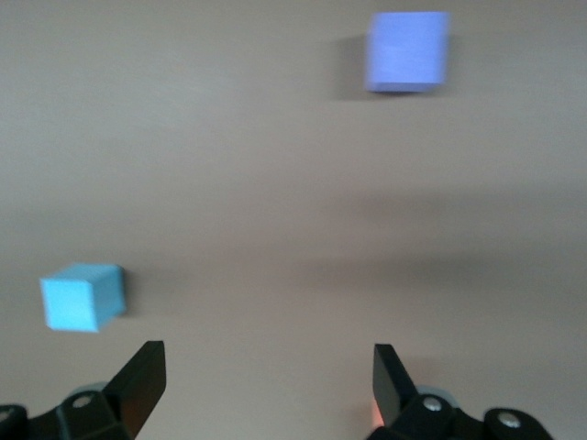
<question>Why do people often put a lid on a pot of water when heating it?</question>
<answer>To make it boil faster</answer>
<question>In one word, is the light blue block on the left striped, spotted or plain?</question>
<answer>Plain</answer>
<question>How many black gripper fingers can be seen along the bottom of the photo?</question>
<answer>There are two black gripper fingers.</answer>
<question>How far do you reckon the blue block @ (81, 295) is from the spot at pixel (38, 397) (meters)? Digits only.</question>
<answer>0.241</answer>
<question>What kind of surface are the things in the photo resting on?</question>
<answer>They are resting on a plain greyish surface.</answer>
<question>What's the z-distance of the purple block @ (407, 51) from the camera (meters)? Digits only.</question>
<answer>0.323</answer>
